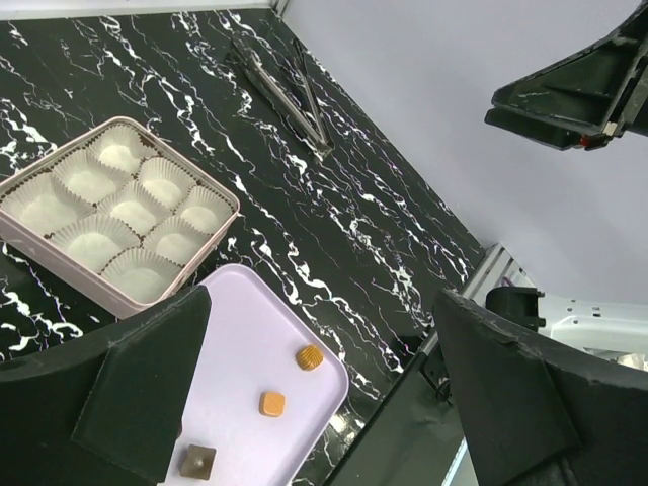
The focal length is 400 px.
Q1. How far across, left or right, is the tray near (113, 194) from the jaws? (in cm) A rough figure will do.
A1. Left 24 centimetres.

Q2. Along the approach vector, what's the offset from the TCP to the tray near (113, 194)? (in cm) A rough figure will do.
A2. Approximately 25 centimetres.

